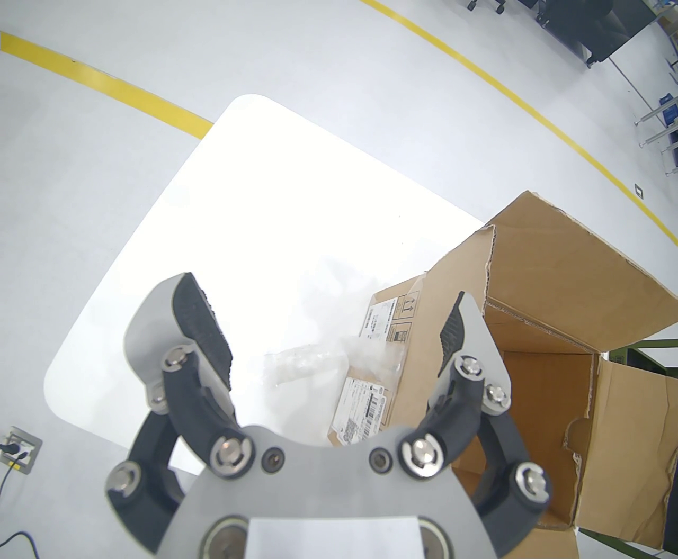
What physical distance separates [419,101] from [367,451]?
72.02 inches

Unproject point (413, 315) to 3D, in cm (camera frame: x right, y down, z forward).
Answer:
(8.5, 3.4, 25.7)

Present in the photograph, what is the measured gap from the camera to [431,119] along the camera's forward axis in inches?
56.37

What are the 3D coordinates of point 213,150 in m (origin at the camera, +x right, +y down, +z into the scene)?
(-0.198, -0.224, 0.420)

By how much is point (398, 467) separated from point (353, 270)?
15.31 inches

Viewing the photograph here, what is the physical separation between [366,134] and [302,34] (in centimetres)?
66.9

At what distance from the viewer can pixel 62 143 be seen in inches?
34.71

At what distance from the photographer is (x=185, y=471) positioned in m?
0.321

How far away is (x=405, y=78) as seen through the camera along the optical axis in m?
1.438

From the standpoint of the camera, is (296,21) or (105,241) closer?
(105,241)

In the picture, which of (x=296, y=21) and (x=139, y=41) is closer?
(x=139, y=41)

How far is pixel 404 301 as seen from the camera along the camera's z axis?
0.967 ft

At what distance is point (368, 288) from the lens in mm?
444

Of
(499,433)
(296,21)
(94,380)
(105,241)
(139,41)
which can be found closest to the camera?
(499,433)

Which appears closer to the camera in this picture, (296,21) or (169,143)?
(169,143)

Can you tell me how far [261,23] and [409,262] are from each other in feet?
5.273

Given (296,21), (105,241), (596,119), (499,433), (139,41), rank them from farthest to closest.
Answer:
1. (596,119)
2. (296,21)
3. (139,41)
4. (105,241)
5. (499,433)

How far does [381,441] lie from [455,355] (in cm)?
4.6

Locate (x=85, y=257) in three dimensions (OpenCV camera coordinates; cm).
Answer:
(-86.2, -8.8, 84.3)

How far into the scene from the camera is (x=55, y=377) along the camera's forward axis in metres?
0.304

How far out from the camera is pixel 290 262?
1.368 ft

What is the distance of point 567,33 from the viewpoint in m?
2.067

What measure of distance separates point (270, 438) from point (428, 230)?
1.663 feet
